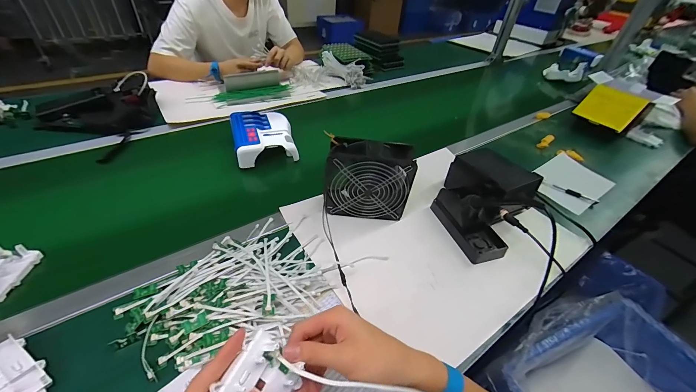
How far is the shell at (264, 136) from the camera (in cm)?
72.8
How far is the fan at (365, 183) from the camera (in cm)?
56.3
